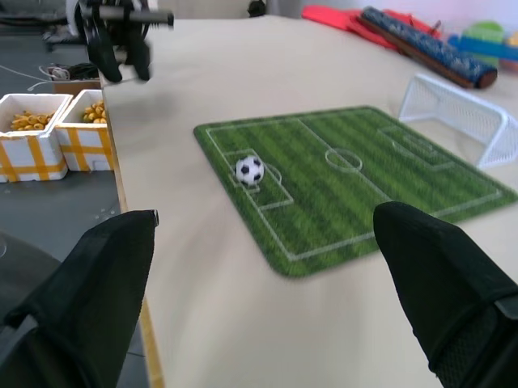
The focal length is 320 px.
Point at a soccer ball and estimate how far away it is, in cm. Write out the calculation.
Position in the image: (248, 167)
Edge pixels: (235, 170), (264, 170)
Apparent span = 264 - 235 = 29 px
Actual span ≈ 2.2 cm
Distance from the camera = focal length · actual span / apparent span = 320 · 2.2 / 29 = 24.3 cm
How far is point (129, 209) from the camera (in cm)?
22.0
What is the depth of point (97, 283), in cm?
6.2
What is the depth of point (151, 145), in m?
0.288
